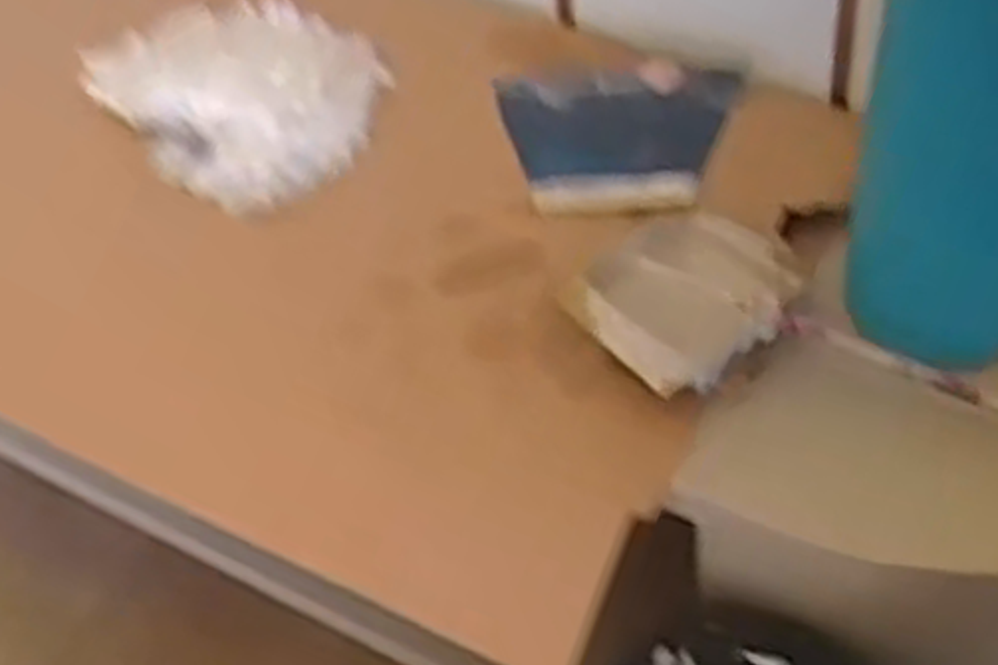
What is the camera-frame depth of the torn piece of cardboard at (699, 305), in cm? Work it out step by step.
Opposite edges: (623, 368), (778, 238)
Actual size parallel to the image plane ≈ 9.4 cm
Size in pixels = √((778 − 623)² + (368 − 238)²) = 202 px
Focal length ≈ 1400 px
Depth = focal length × actual size / size in pixels = 1400 × 9.4 / 202 = 65.1 cm
